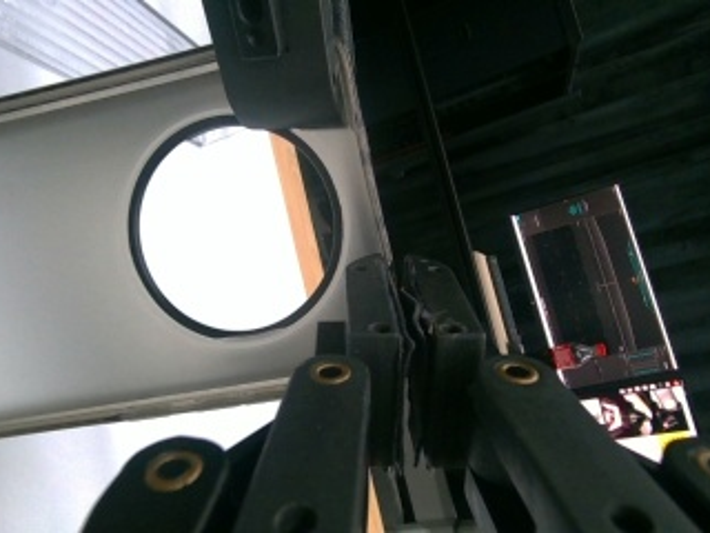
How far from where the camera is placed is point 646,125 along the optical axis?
1.938 meters

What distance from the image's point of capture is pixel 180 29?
14.86 inches

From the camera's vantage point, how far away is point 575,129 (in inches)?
78.47

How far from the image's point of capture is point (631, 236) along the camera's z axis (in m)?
1.520

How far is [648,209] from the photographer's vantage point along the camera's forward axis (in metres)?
1.929

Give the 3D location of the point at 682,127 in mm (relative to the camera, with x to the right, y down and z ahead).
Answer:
(1299, -551, 1909)

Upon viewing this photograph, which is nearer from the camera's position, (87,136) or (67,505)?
(87,136)

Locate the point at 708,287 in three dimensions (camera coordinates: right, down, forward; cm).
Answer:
(137.5, 8.2, 186.9)

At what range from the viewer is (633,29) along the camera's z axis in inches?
77.29

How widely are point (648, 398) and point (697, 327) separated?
63.4 centimetres

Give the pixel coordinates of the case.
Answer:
(16,276)

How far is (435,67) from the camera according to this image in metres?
1.641

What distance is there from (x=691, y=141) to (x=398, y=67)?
4.176 ft

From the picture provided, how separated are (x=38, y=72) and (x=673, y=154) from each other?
2.223 meters

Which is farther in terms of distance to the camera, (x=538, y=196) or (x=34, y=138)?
(x=538, y=196)

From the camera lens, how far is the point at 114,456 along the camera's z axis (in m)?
0.230

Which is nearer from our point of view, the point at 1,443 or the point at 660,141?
the point at 1,443

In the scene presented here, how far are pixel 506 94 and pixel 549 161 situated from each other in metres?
0.397
